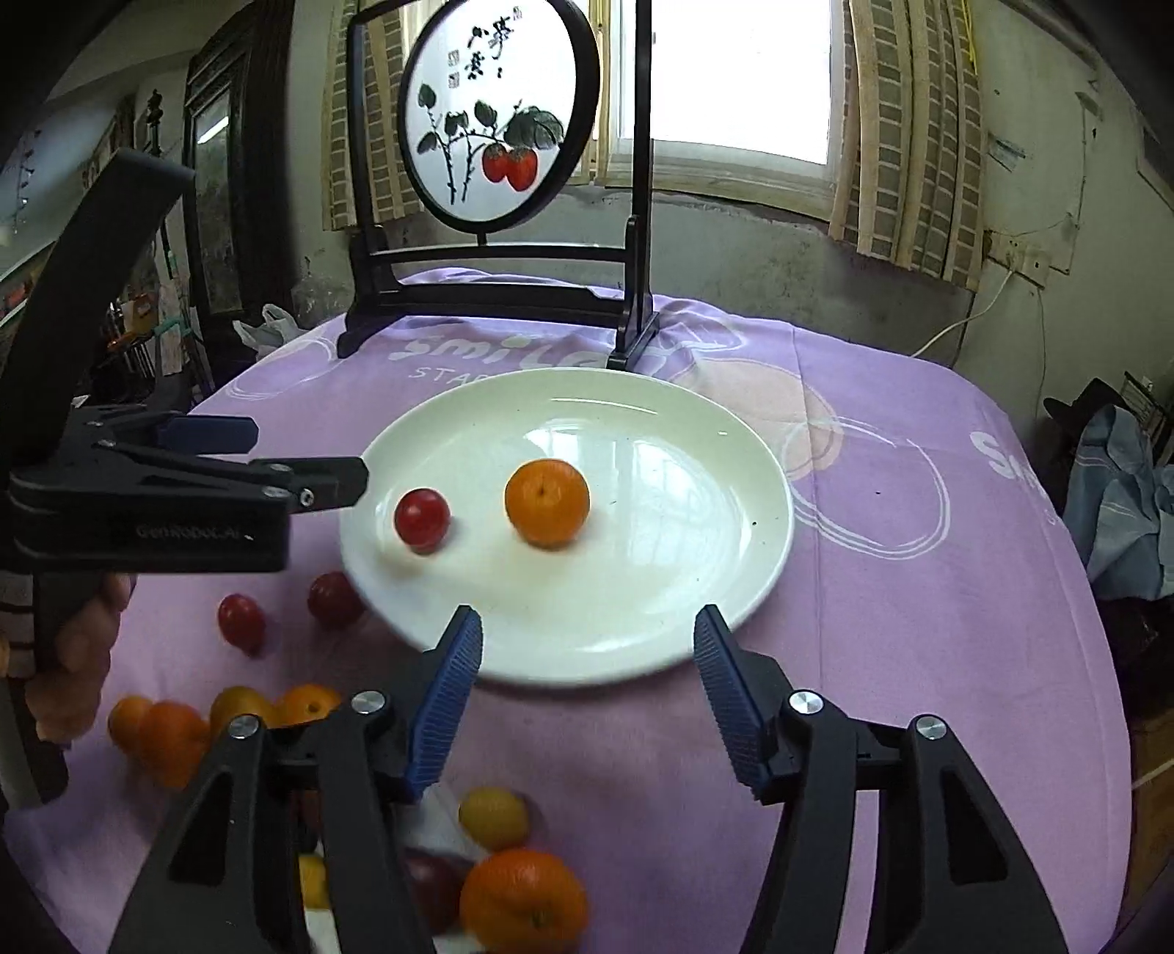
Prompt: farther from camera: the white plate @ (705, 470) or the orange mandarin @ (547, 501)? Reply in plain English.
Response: Comparing the orange mandarin @ (547, 501) and the white plate @ (705, 470), the more distant object is the white plate.

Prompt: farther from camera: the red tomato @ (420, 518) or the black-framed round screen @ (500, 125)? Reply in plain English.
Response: Comparing the black-framed round screen @ (500, 125) and the red tomato @ (420, 518), the more distant object is the black-framed round screen.

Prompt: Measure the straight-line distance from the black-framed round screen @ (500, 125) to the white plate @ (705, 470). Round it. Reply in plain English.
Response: Going straight from the black-framed round screen @ (500, 125) to the white plate @ (705, 470) covers 37 centimetres.

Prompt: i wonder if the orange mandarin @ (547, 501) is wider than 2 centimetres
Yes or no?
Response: Yes.

